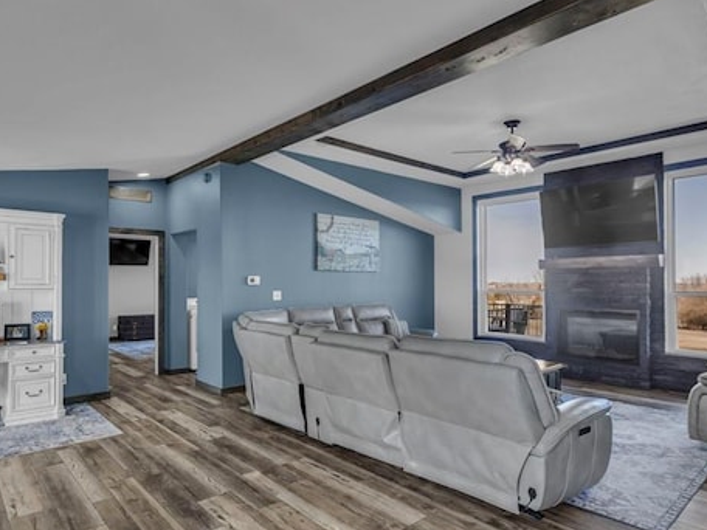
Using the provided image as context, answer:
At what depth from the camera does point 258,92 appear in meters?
3.47

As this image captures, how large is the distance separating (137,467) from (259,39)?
2969 millimetres

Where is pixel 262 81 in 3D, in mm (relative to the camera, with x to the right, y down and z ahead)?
(-600, -1213, 3263)

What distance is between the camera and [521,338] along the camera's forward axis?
24.0ft

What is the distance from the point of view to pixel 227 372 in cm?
554

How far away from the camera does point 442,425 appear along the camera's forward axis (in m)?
2.99

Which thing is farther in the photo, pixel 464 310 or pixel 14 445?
pixel 464 310

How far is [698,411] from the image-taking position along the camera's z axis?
12.4 feet

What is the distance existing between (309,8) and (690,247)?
550 centimetres

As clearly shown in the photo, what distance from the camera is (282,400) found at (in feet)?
14.1

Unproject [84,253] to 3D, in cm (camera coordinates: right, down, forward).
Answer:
(-297, -12, 539)

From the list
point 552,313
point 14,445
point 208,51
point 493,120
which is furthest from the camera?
point 552,313

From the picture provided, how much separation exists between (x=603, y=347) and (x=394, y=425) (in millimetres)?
4189

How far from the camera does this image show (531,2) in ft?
8.40

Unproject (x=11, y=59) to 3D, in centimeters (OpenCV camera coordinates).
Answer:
(-168, -100, 243)

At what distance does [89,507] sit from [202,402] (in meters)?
2.41

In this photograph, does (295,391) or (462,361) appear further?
(295,391)

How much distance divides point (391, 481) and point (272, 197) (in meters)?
3.91

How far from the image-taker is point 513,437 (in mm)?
2632

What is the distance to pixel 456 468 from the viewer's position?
116 inches

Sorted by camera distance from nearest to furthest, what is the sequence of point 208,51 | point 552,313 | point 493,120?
point 208,51
point 493,120
point 552,313

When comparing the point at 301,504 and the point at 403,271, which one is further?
the point at 403,271

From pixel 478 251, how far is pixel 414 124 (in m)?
3.32
